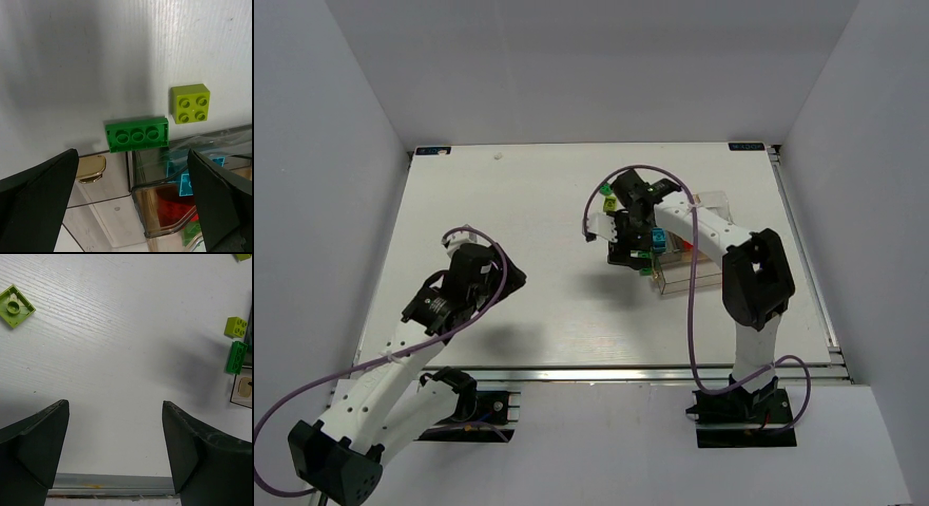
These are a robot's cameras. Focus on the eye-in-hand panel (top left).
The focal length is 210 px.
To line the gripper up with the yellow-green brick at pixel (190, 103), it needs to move 50 mm right.
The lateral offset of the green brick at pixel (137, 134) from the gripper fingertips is 2 mm right.
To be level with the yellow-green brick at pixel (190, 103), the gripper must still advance 54 mm.
